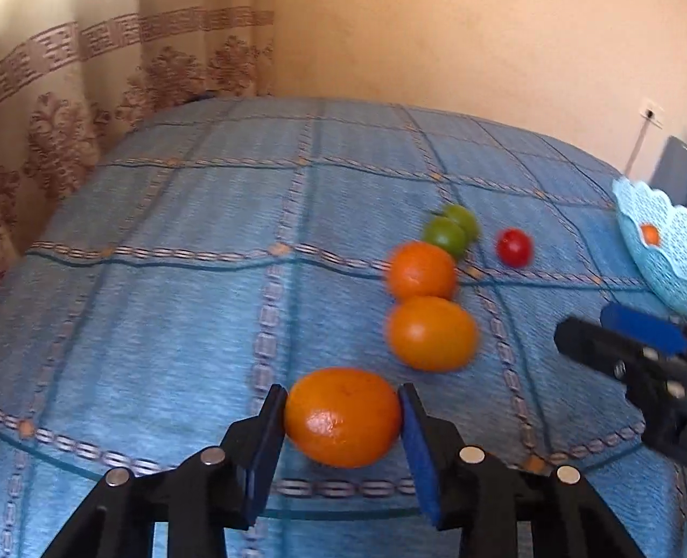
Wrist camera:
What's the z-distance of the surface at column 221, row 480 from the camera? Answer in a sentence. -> Judging by eye, the surface at column 221, row 480 is 6.6 cm from the camera.
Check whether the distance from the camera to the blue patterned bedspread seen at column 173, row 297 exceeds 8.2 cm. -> yep
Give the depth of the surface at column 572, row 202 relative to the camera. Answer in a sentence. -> Seen from the camera, the surface at column 572, row 202 lies at a depth of 31.1 cm.
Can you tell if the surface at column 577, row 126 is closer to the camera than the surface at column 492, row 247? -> nope
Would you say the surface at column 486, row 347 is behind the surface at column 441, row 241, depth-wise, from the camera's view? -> nope
